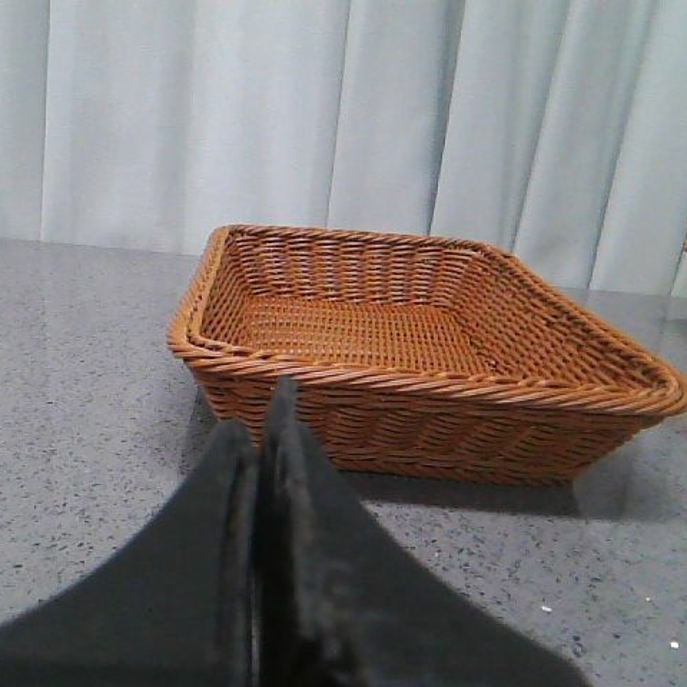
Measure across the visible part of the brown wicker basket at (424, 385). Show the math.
True span ≈ 23.9 cm
Opposite edges: (167, 337), (684, 376)
Span in the image = √((684 − 167)² + (376 − 337)²) = 518 px
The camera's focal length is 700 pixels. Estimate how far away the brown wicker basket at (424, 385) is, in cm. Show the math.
Distance = focal length × true span / span in the image = 700 × 23.9 / 518 = 32.3 cm
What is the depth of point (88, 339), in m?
0.500
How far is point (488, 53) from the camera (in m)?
0.721
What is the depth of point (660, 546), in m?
0.311
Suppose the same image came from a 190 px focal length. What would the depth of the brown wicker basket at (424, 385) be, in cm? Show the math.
Distance = focal length × true span / span in the image = 190 × 23.9 / 518 = 8.8 cm
